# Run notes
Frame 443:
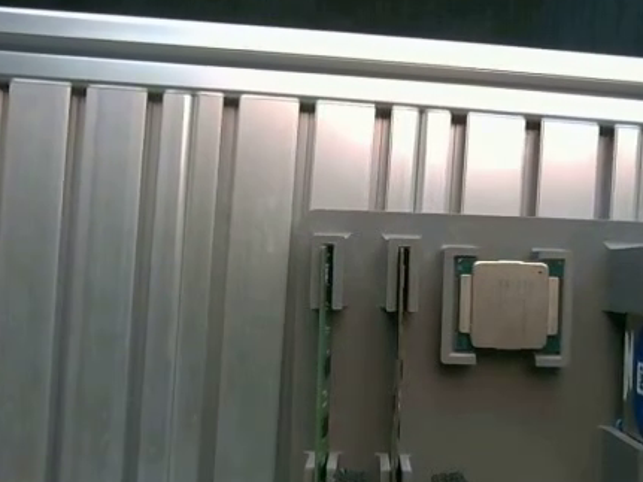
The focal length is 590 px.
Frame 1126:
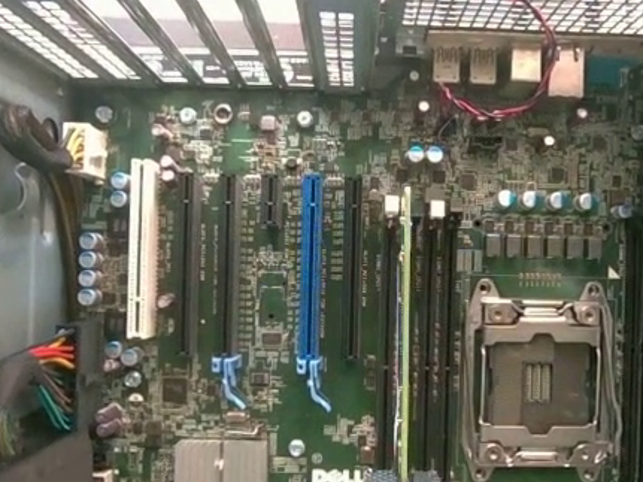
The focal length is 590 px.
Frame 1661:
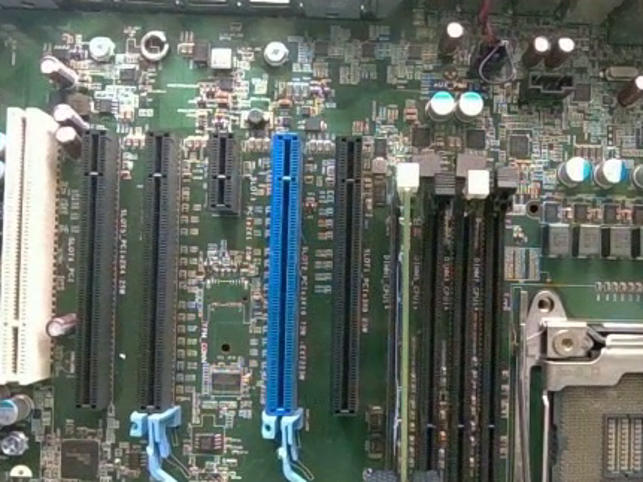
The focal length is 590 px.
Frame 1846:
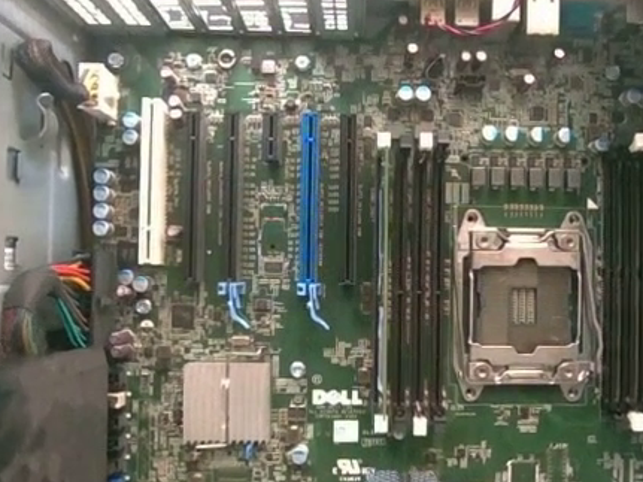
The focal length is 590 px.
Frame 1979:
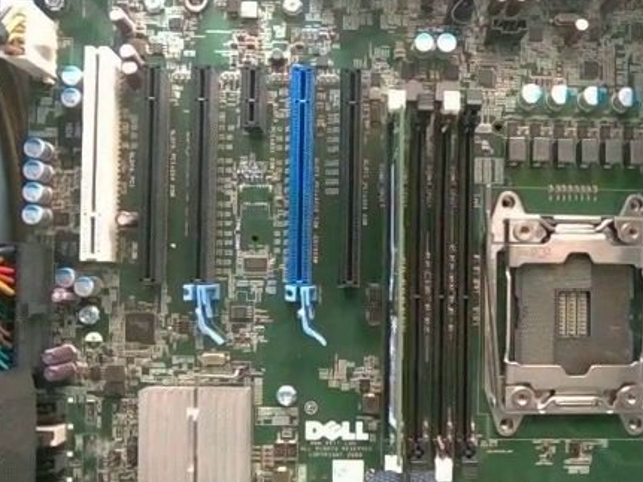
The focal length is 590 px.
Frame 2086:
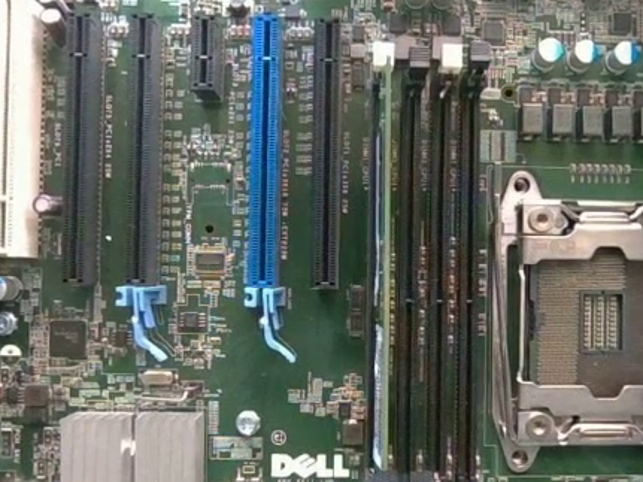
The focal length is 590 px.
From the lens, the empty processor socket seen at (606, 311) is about 196 mm away.
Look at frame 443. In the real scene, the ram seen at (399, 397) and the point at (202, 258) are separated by 124 mm, point to point.
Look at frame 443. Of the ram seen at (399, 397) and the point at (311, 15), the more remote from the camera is the point at (311, 15).
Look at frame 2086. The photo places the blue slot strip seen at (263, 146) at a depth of 201 mm.
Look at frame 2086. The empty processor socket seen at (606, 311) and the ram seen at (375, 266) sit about 83 mm from each other.
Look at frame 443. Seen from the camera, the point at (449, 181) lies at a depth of 308 mm.
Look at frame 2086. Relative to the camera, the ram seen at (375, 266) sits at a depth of 201 mm.
